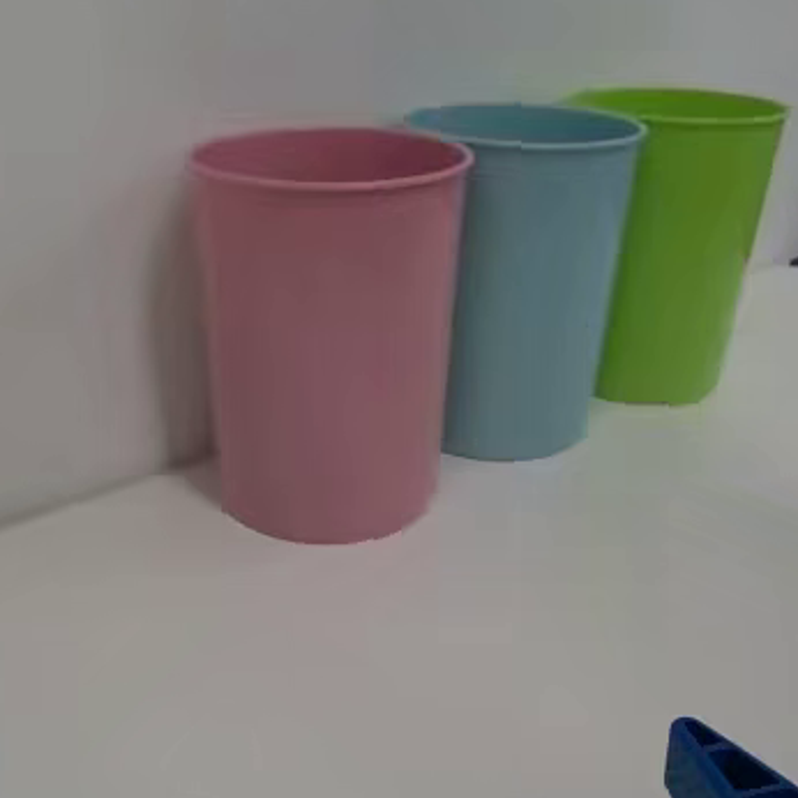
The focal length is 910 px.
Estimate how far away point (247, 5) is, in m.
0.534
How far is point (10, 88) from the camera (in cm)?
47.9
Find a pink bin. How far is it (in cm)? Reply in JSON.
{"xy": [326, 291], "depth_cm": 48.3}
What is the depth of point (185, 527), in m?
0.591
